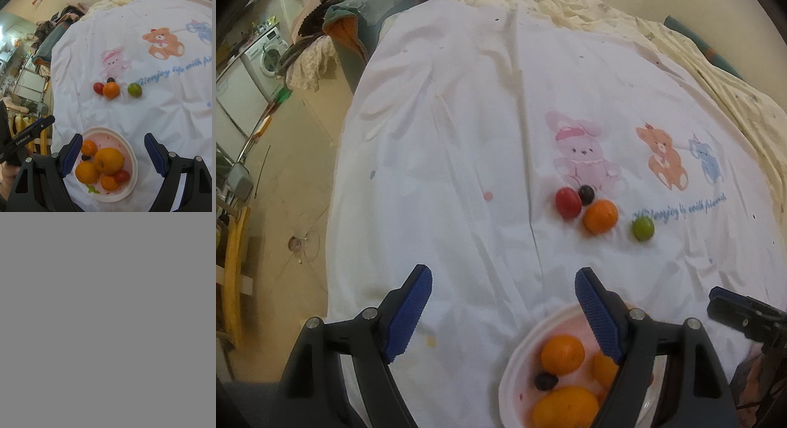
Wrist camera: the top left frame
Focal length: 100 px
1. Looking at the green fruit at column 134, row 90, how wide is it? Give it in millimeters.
33 mm wide.
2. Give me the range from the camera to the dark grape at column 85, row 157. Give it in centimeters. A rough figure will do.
The depth is 24 cm.
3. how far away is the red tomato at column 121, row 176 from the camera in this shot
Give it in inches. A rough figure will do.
The red tomato at column 121, row 176 sits about 7 in away.
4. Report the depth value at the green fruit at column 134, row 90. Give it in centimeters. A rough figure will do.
22 cm.
